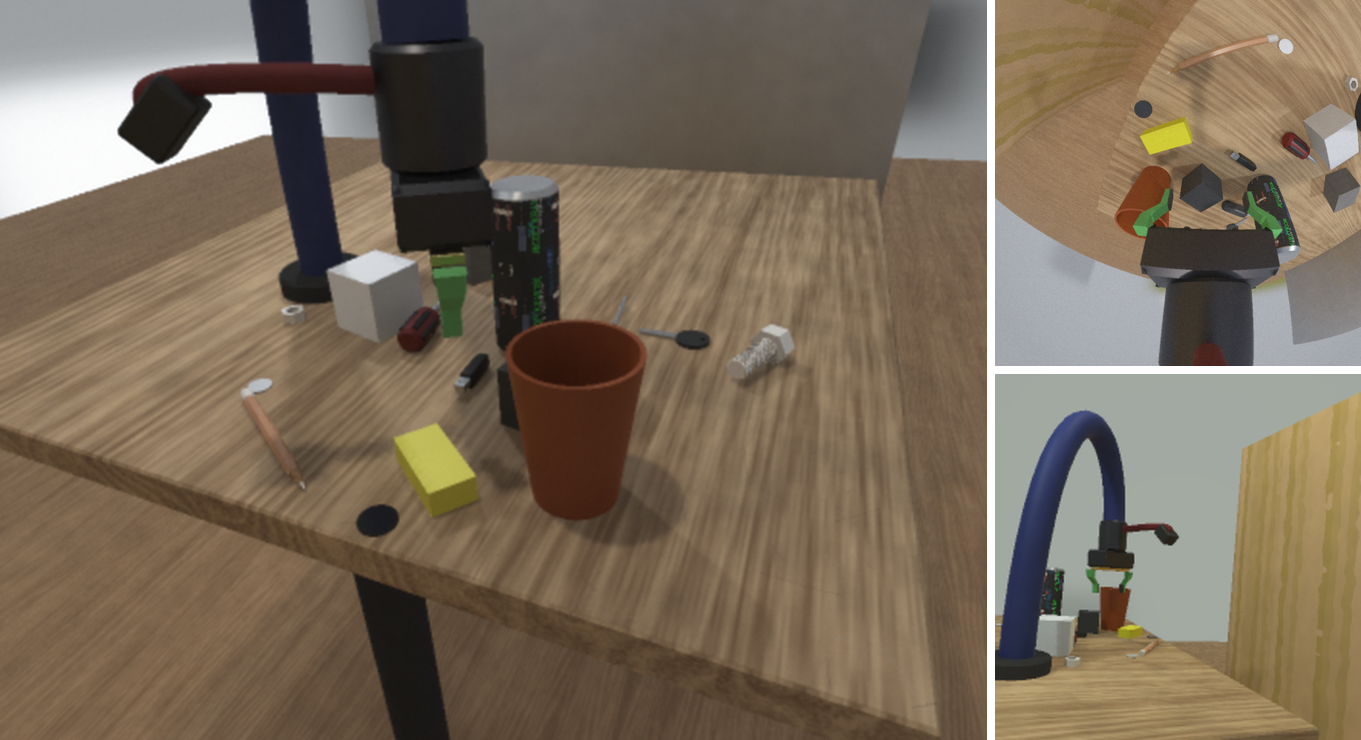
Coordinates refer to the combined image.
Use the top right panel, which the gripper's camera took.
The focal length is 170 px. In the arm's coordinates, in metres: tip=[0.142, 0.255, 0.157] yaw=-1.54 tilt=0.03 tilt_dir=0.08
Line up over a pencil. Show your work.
Pencil: pixel (1224, 51)
Spot straight below the gripper: (1207, 146)
Offset right in the picture ~ 0.014 m
Offset up in the picture ~ 0.128 m
Picture right, in the arm's axes = (cos(yaw), sin(yaw)) = (cos(-1.54), sin(-1.54)) = (0.031, -1.000)
Picture up, in the arm's axes = (-sin(yaw), cos(yaw)) = (1.000, 0.031)
Move = offset right * picture right + offset up * picture up = 0.014 * (0.031, -1.000) + 0.128 * (1.000, 0.031) = (0.128, -0.010) m
Target = tip + move = (0.142, 0.255) + (0.128, -0.010) = (0.270, 0.245) m
Distance to move = sqrt(0.128**2 + (-0.010)**2) = 0.128 m
Lined up to begin with (within 0.02 m)? 0.128 >= 0.02, so no
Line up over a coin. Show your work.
Coin: pixel (1143, 109)
Spot straight below the gripper: (1207, 146)
Offset right in the picture ~ -0.083 m
Offset up in the picture ~ 0.057 m
Picture right, in the arm's axes = (cos(yaw), sin(yaw)) = (cos(-1.54), sin(-1.54)) = (0.031, -1.000)
Picture up, in the arm's axes = (-sin(yaw), cos(yaw)) = (1.000, 0.031)
Move = offset right * picture right + offset up * picture up = -0.083 * (0.031, -1.000) + 0.057 * (1.000, 0.031) = (0.054, 0.085) m
Target = tip + move = (0.142, 0.255) + (0.054, 0.085) = (0.196, 0.340) m
Distance to move = sqrt(0.054**2 + 0.085**2) = 0.101 m
Lined up to begin with (within 0.02 m)? 0.101 >= 0.02, so no
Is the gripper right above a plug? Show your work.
Plug: pixel (1243, 161)
Spot straight below the gripper: (1207, 146)
Offset right in the picture ~ 0.053 m
Offset up in the picture ~ -0.013 m
Picture right, in the arm's axes = (cos(yaw), sin(yaw)) = (cos(-1.54), sin(-1.54)) = (0.031, -1.000)
Picture up, in the arm's axes = (-sin(yaw), cos(yaw)) = (1.000, 0.031)
Move = offset right * picture right + offset up * picture up = 0.053 * (0.031, -1.000) + (-0.013) * (1.000, 0.031) = (-0.011, -0.053) m
Target = tip + move = (0.142, 0.255) + (-0.011, -0.053) = (0.131, 0.202) m
Distance to move = sqrt((-0.011)**2 + (-0.053)**2) = 0.054 m
Lined up (within 0.02 m)? 0.054 >= 0.02, so no
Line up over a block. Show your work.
Block: pixel (1201, 188)
Spot straight below the gripper: (1207, 146)
Offset right in the picture ~ -0.006 m
Offset up in the picture ~ -0.039 m
Picture right, in the arm's axes = (cos(yaw), sin(yaw)) = (cos(-1.54), sin(-1.54)) = (0.031, -1.000)
Picture up, in the arm's axes = (-sin(yaw), cos(yaw)) = (1.000, 0.031)
Move = offset right * picture right + offset up * picture up = -0.006 * (0.031, -1.000) + (-0.039) * (1.000, 0.031) = (-0.039, 0.005) m
Target = tip + move = (0.142, 0.255) + (-0.039, 0.005) = (0.103, 0.260) m
Distance to move = sqrt((-0.039)**2 + 0.005**2) = 0.039 m
Lined up to begin with (within 0.02 m)? 0.039 >= 0.02, so no
